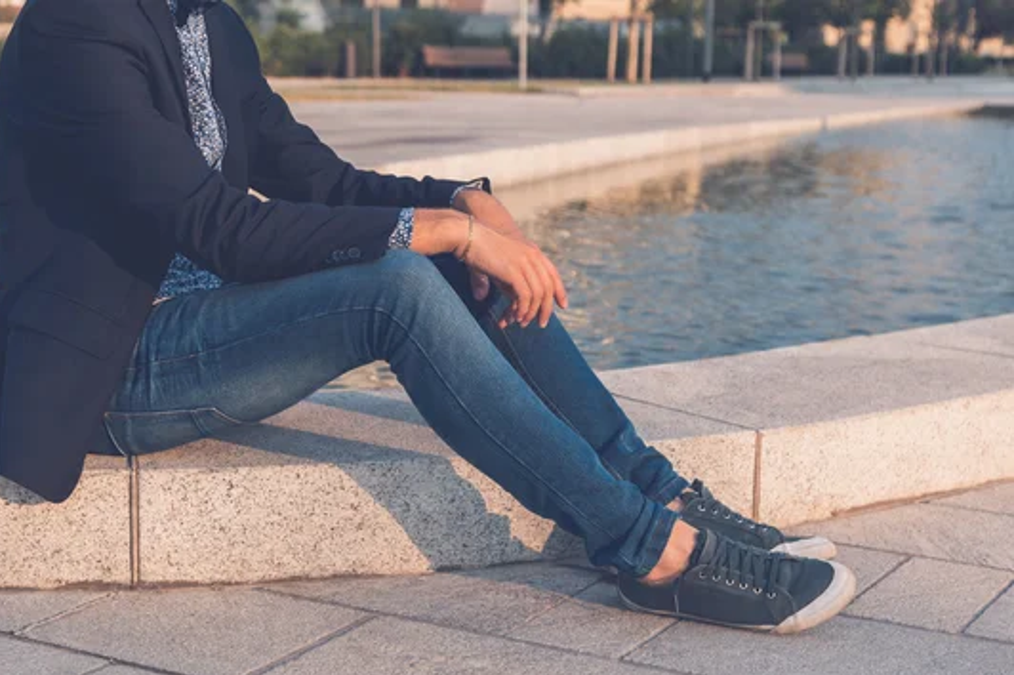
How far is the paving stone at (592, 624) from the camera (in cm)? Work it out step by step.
Endpoints: (513, 636), (670, 620)
Real span ≈ 36.5 cm
Span in the image = √((670 - 513)² + (636 - 620)²) = 158 px
Focal length ≈ 1610 px
Distance from the camera = focal length × real span / span in the image = 1610 × 36.5 / 158 = 371.9 cm
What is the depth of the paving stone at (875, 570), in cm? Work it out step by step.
Endpoints: (838, 558), (907, 558)
Real span ≈ 17.8 cm
Span in the image = 907 - 838 = 69 px
Distance from the camera = focal length × real span / span in the image = 1610 × 17.8 / 69 = 415.3 cm
